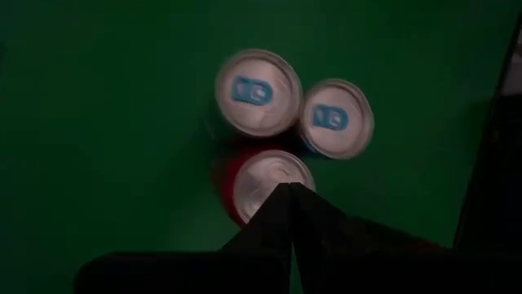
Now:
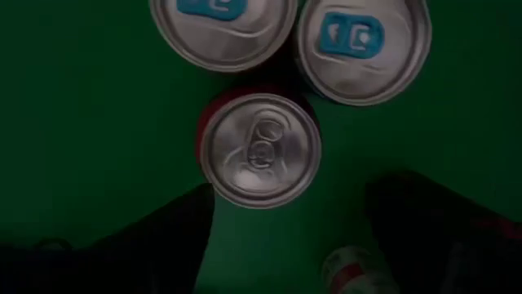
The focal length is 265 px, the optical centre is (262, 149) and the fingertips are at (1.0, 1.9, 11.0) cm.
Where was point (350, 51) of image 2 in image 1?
[329, 126]
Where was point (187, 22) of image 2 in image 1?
[235, 104]
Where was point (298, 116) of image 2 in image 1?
[299, 164]
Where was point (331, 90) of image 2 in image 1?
[320, 148]
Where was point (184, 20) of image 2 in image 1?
[234, 103]
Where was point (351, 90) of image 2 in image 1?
[333, 148]
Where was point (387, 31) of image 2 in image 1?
[349, 116]
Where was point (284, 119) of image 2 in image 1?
[288, 168]
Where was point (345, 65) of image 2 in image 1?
[328, 133]
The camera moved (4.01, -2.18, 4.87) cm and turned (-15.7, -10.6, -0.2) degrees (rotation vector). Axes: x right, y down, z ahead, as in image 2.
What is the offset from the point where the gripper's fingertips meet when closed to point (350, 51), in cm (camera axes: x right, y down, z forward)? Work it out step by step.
Match in image 1: (329, 126)
Lens distortion: small
Without the rotation = (329, 126) rotated by (15.7, 10.6, 0.2) degrees = (392, 45)
Disparity in x = 392 - 350 = 42 px
Pixels from centre = 392 - 262 = 130 px
Depth = (focal length × move right - pixels from centre × move ahead) / disparity = (265 × 4.01 - 130 × 4.87) / 42 = (1062.65 - 633.1) / 42 = 429.55 / 42 = 10.2 cm
Right of the camera = (x - centre x) × depth / focal length = (350 - 262) × 10.2 / 265 = 3.4 cm
Down from the camera = (y - centre y) × depth / focal length = (51 - 149) × 10.2 / 265 = -3.8 cm
Offset = (right, down, depth) - fingertips = (3.4, -3.8, 10.2) - (1.0, 1.9, 11.0) = (2.4, -5.7, -0.8) cm
If I closed now, would that point be between the fingertips? no
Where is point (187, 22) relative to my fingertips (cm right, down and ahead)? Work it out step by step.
Match in image 1: (235, 104)
Lens distortion: small
Without the rotation = (235, 104) rotated by (15.7, 10.6, 0.2) degrees = (285, 23)
Disparity in x = 285 - 187 = 98 px
Pixels from centre = 285 - 262 = 23 px
Depth = (focal length × move right - pixels from centre × move ahead) / disparity = (265 × 4.01 - 23 × 4.87) / 98 = (1062.65 - 112.01) / 98 = 950.64 / 98 = 9.7 cm
Right of the camera = (x - centre x) × depth / focal length = (187 - 262) × 9.7 / 265 = -2.7 cm
Down from the camera = (y - centre y) × depth / focal length = (22 - 149) × 9.7 / 265 = -4.6 cm
Offset = (right, down, depth) - fingertips = (-2.7, -4.6, 9.7) - (1.0, 1.9, 11.0) = (-3.7, -6.5, -1.3) cm
If I closed now, would that point be between the fingertips? no
